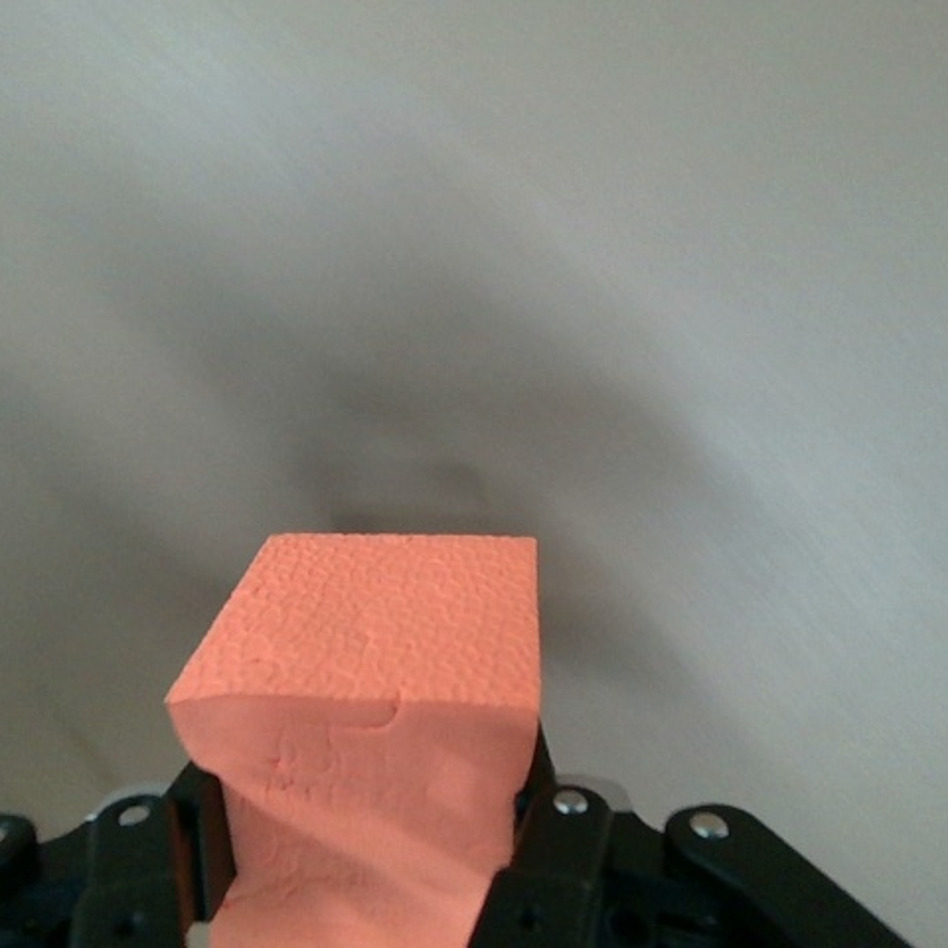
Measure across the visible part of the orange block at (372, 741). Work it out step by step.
Real size ~ 5.6 cm
Endpoints: (182, 741), (534, 741)
Apparent size = 534 - 182 = 352 px
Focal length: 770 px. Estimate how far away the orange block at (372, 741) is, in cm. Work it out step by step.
Distance = focal length * real size / apparent size = 770 * 5.6 / 352 = 12.2 cm
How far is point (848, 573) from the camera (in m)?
0.197
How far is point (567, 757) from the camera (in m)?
0.215
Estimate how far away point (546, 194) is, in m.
0.210
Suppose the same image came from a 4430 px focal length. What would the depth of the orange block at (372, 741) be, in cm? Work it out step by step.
Distance = focal length * real size / apparent size = 4430 * 5.6 / 352 = 70.5 cm
